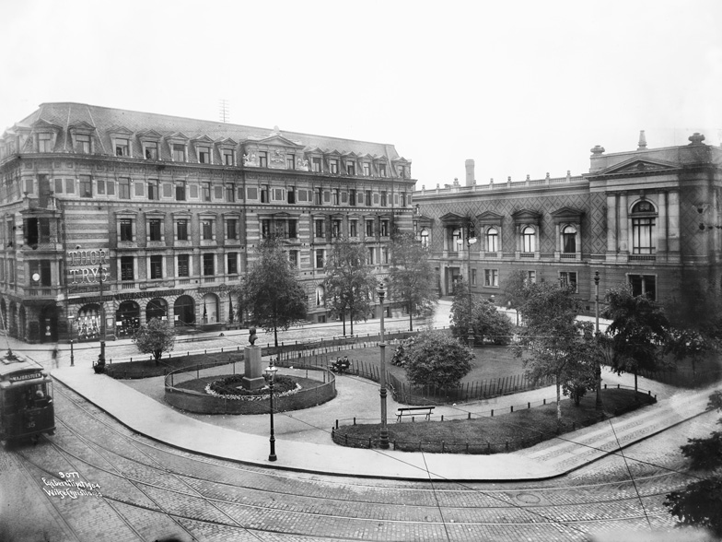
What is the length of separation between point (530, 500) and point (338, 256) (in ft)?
84.9

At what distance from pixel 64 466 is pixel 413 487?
9.68m

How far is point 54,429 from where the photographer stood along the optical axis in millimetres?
17266

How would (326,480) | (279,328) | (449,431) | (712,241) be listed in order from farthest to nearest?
(279,328)
(449,431)
(326,480)
(712,241)

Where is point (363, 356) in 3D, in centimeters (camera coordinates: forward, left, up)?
(3105, -13, -478)

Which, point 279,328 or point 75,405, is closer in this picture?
point 75,405

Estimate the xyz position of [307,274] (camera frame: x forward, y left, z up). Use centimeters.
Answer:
(3984, 389, -23)

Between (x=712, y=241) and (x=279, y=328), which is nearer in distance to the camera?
(x=712, y=241)

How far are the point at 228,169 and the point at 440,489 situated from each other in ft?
90.5

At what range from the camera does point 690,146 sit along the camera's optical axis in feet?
40.0

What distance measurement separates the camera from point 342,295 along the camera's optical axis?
121 ft

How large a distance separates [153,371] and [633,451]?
21.3 meters

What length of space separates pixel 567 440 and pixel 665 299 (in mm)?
5729

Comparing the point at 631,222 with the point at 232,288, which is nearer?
the point at 631,222

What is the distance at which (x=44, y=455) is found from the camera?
15797mm

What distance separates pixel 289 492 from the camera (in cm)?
1439

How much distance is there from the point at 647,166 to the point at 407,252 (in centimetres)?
2089

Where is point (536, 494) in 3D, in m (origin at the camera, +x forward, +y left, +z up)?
(14.39, -4.57, -5.81)

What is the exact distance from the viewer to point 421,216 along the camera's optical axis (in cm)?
3619

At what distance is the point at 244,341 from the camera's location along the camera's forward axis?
110 feet

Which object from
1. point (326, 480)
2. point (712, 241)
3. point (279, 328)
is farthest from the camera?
point (279, 328)

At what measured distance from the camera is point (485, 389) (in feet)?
80.1

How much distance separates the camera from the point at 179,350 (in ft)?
103
